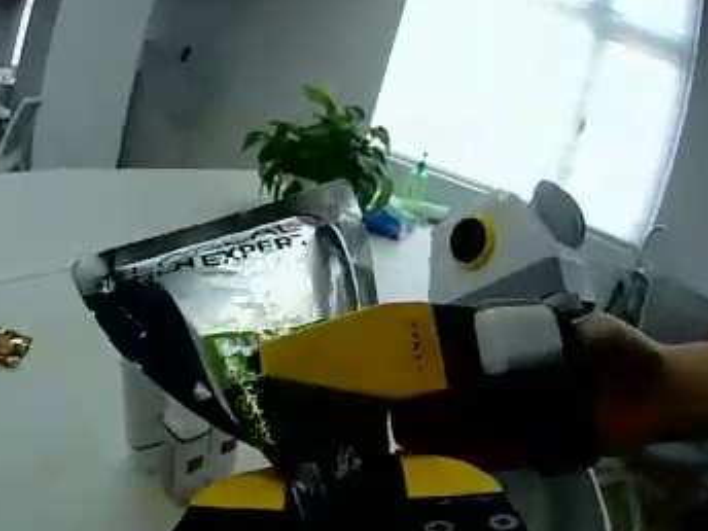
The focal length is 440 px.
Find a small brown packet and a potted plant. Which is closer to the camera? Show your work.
Small brown packet: at (1, 346), depth: about 37.3 cm
Potted plant: at (330, 145), depth: about 105.3 cm
Compare the depths: 37.3 < 105.3
Closer: small brown packet
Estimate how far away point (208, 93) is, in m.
3.17
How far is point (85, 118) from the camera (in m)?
2.57
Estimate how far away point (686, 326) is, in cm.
141.7
